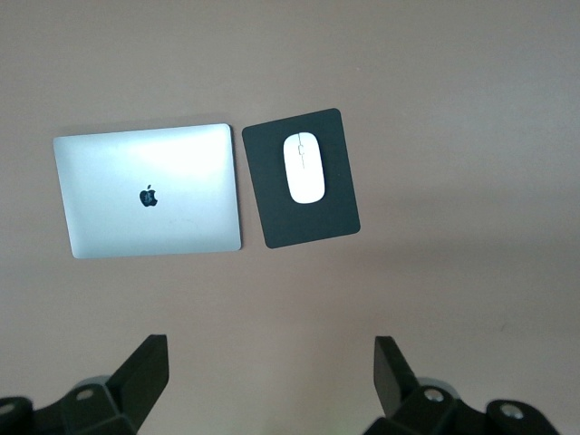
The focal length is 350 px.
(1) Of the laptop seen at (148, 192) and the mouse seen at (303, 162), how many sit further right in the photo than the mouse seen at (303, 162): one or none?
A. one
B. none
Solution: B
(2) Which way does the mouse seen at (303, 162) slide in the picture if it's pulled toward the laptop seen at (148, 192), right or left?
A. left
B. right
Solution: A
